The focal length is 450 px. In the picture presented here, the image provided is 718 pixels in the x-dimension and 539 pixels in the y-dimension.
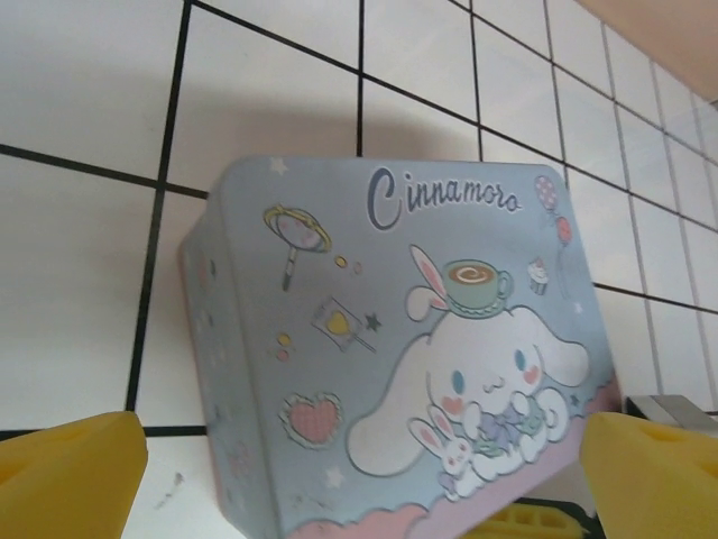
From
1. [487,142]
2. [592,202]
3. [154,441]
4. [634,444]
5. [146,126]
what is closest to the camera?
[634,444]

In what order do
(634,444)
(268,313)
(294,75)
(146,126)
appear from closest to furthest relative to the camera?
(634,444)
(268,313)
(146,126)
(294,75)

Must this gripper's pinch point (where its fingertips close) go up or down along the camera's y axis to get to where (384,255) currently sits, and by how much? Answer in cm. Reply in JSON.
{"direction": "up", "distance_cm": 4.0}

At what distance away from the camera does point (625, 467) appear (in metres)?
0.080

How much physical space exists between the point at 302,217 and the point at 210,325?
0.051 m

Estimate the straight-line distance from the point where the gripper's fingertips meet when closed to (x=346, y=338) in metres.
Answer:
0.043

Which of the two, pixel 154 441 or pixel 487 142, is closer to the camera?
pixel 154 441

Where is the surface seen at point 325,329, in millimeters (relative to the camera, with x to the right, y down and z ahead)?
(-9, 17, 131)

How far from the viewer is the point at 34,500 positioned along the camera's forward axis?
6.4 cm

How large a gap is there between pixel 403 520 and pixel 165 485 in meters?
0.093

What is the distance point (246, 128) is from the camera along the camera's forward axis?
21.6 cm

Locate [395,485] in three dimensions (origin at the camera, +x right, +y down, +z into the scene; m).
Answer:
(0.012, 0.064, 0.132)

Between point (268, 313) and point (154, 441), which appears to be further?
point (154, 441)

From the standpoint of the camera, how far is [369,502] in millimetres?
127

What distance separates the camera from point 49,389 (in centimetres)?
15.4

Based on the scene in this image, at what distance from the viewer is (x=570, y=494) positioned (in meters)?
0.281

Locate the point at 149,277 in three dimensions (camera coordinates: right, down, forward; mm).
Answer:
(-84, 2, 179)

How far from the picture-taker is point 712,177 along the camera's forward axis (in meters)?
0.541

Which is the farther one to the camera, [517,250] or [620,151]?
[620,151]

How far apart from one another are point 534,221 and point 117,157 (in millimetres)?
180

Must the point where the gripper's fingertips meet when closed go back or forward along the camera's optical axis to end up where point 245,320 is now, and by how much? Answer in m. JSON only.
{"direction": "forward", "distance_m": 0.026}

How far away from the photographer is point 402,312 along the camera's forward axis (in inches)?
5.79

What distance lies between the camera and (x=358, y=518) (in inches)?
4.88

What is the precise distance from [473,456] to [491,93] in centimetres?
27.4

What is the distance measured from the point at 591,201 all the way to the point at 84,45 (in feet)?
1.210

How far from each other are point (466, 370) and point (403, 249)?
48 millimetres

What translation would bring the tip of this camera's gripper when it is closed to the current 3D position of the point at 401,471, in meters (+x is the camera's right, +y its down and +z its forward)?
(0.012, 0.026, 0.041)
